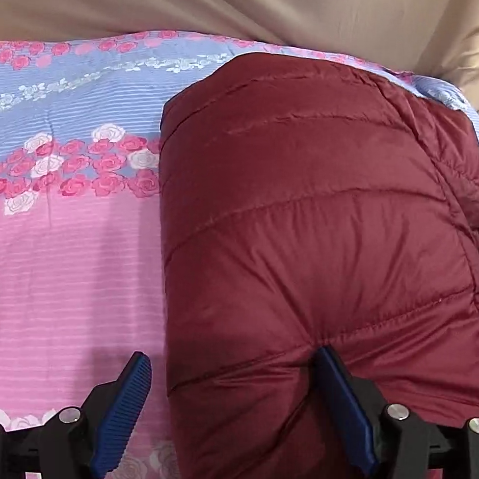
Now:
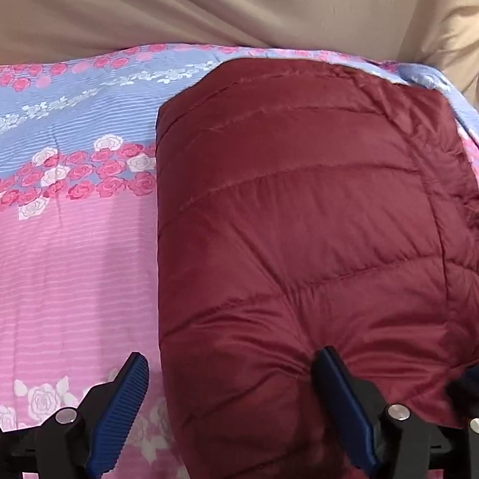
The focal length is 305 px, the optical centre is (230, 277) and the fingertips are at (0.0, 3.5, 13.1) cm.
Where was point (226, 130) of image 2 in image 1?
[247, 134]
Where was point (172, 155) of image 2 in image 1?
[183, 157]
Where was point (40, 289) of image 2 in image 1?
[24, 302]
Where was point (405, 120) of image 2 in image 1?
[432, 141]
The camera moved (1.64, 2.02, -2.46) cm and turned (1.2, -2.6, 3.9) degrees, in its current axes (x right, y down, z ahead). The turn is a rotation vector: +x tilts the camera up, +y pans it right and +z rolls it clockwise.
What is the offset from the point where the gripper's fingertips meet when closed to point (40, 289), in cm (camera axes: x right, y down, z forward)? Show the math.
Same point in image 1: (24, 302)
Lens distortion: too large to triangulate
Depth by eye ≈ 20.2 cm
Right of the camera ≈ -14.7 cm
Down from the camera ≈ 0.9 cm
Offset = (right, down, depth) - fingertips = (-14.7, 0.9, 20.2) - (0.0, 3.5, 13.1) = (-14.7, -2.6, 7.1) cm
Between the fingers? no
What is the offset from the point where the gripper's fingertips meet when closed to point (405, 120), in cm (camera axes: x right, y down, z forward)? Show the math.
Same point in image 1: (432, 141)
Lens distortion: too large to triangulate
Depth by eye ≈ 17.6 cm
Right of the camera ≈ 13.0 cm
Down from the camera ≈ -11.7 cm
Offset = (right, down, depth) - fingertips = (13.0, -11.7, 17.6) - (0.0, 3.5, 13.1) = (13.0, -15.2, 4.5) cm
Between the fingers? no
